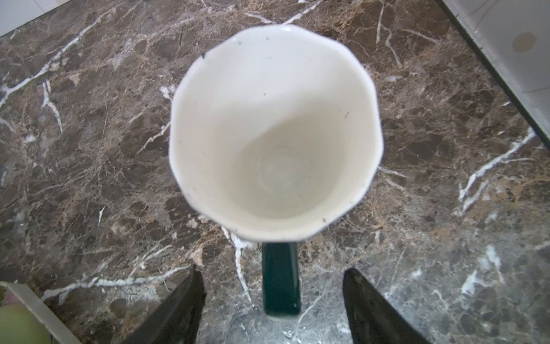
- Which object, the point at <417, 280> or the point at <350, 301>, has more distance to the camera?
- The point at <417, 280>.
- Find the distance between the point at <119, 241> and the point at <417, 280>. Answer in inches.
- 10.8 in.
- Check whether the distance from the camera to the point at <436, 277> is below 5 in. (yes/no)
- No.
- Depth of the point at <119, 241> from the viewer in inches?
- 7.4 in.
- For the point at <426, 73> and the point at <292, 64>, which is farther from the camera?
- The point at <426, 73>.
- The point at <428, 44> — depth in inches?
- 7.6 in.
